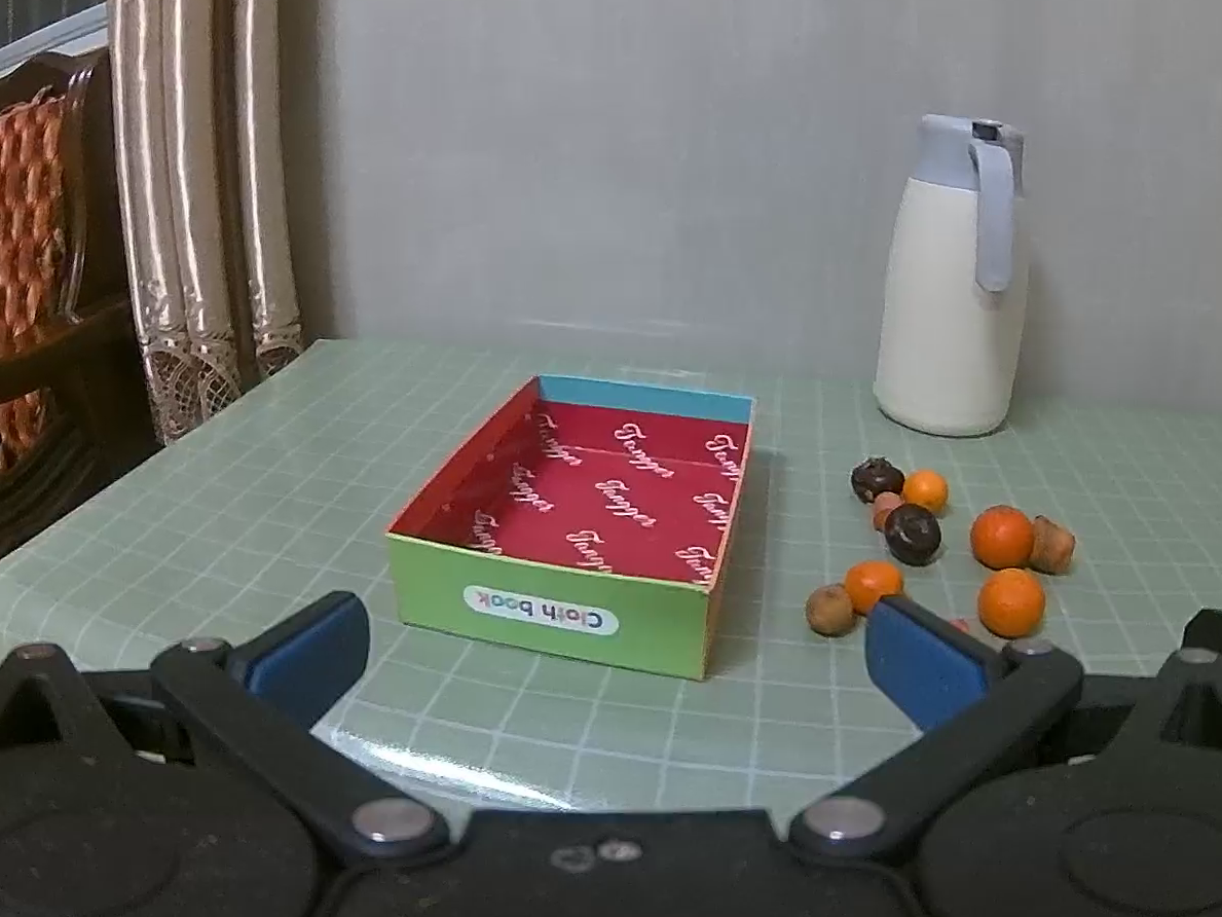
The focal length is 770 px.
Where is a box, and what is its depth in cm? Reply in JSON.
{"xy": [575, 530], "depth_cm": 47.0}
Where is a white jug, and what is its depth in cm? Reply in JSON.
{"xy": [957, 276], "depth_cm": 54.9}
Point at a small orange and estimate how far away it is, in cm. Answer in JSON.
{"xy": [1008, 600], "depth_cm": 36.0}
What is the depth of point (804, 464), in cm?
56.6
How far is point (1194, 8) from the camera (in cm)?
53.0
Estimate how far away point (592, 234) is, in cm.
76.5
